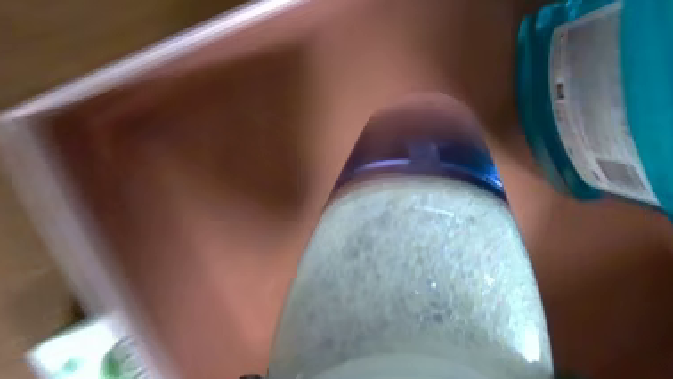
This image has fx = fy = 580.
<question>Report the point-to-point distance between point column 383, row 0 and point column 526, row 205. Answer in cm. A rough figure will do. Tell me briefly.</question>
<answer>Around 11 centimetres.</answer>
<question>Is distance camera to point column 383, row 0 smaller than 53 centimetres? Yes or no?</question>
<answer>yes</answer>
<question>I need to know: is point column 161, row 312 nearer the camera than point column 214, row 169 is? Yes or no?</question>
<answer>yes</answer>
